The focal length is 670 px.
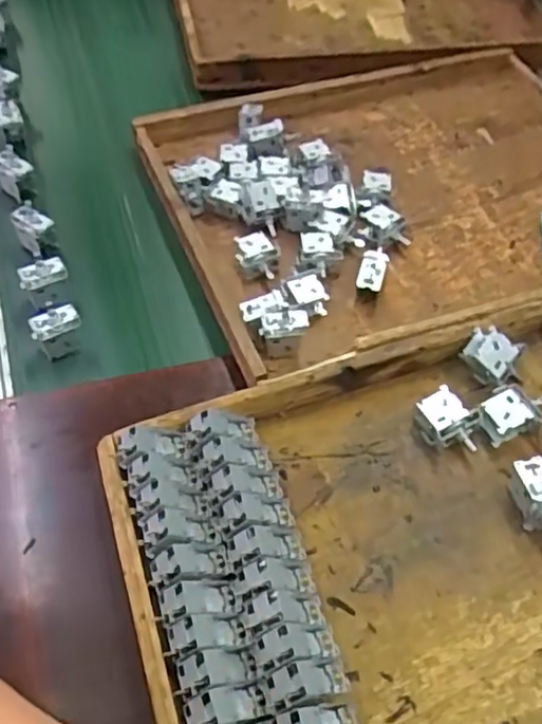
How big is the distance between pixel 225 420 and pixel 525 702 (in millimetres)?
280

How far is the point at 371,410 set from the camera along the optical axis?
1.773 feet

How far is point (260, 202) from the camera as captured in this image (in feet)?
2.25

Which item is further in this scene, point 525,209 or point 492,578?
point 525,209

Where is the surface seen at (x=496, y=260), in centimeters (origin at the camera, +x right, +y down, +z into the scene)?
(22.5, -9.9, 67.3)

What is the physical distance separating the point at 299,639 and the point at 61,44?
2.796ft

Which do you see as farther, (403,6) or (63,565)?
(403,6)

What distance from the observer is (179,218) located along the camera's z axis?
2.300 ft

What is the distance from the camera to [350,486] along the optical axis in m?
0.51

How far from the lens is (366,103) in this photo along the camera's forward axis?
820 millimetres

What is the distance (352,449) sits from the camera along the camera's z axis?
52.1 centimetres

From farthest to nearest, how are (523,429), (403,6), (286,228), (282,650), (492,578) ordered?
(403,6) > (286,228) > (523,429) > (492,578) > (282,650)

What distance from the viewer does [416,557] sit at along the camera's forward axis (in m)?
0.47

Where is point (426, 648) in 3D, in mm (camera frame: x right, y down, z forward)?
(105, 193, 426)

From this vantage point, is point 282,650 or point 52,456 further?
point 52,456

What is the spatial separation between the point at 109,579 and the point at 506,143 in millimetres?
637

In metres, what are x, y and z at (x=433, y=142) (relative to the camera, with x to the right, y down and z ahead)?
(0.186, -0.246, 0.787)

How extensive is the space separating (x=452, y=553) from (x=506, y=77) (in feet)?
2.08

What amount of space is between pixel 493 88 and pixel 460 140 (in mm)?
115

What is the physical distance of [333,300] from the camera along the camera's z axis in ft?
2.09

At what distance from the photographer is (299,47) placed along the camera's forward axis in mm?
883

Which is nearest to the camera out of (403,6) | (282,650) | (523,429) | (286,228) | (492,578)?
(282,650)

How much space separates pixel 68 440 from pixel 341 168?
39.2 centimetres
